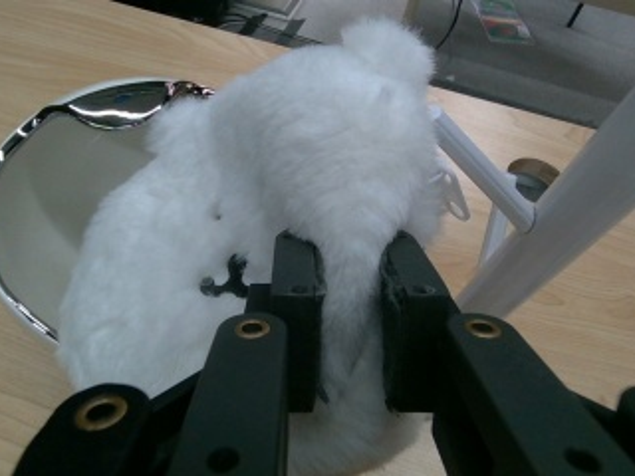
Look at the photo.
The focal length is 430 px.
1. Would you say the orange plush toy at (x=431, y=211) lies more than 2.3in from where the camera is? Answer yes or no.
I can't see the orange plush toy here.
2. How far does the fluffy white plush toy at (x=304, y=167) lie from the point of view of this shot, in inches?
It's about 3.8in away.
